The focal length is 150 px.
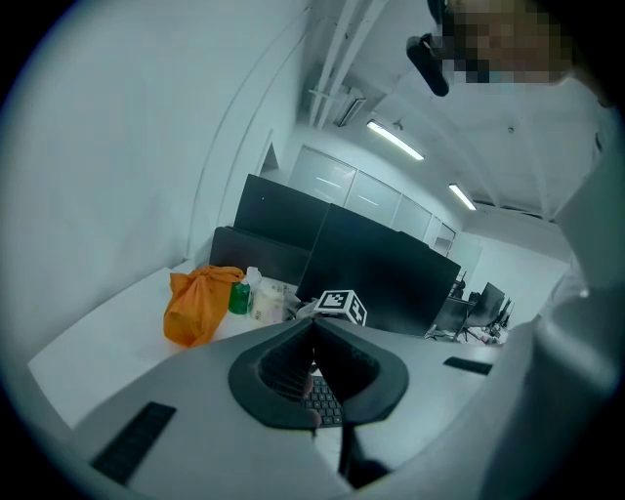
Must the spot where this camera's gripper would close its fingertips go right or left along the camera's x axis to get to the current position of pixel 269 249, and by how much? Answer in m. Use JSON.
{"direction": "left", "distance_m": 0.150}

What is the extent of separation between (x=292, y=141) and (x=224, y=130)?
2.278m

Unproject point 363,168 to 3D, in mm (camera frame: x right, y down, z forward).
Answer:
(1071, -1622, 2710)

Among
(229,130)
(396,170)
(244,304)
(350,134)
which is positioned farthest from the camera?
(396,170)

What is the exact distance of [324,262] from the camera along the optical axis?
1.246 ft

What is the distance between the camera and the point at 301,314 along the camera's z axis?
0.274 metres

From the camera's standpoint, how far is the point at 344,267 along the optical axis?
38.4 cm

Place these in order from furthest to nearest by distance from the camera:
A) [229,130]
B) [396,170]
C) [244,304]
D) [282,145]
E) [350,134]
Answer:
[396,170] → [350,134] → [282,145] → [229,130] → [244,304]

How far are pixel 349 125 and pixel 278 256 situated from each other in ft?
10.855

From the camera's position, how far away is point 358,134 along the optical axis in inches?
99.19

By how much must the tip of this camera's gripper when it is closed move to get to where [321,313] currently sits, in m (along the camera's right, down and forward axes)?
(0.012, 0.072, 0.155)

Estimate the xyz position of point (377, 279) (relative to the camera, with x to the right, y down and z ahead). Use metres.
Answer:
(0.188, 0.091, 0.394)

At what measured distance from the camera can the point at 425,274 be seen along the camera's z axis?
39.9cm

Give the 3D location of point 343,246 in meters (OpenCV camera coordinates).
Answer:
(0.082, -0.003, 0.374)

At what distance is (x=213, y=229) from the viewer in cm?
92.4

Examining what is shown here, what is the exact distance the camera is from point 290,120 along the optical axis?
6.049 ft

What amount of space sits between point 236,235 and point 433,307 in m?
0.736

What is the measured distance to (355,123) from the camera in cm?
244.7

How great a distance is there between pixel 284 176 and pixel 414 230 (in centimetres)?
323.7

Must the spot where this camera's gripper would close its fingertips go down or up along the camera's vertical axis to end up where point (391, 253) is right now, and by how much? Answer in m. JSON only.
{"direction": "up", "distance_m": 0.038}

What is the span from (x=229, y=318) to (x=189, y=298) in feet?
0.547

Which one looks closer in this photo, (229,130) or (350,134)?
(229,130)

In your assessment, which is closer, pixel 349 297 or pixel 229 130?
pixel 349 297

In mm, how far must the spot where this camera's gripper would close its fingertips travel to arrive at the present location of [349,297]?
176

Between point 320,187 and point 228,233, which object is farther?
point 320,187

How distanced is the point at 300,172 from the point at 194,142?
2.380 m

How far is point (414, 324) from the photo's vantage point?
0.433 metres
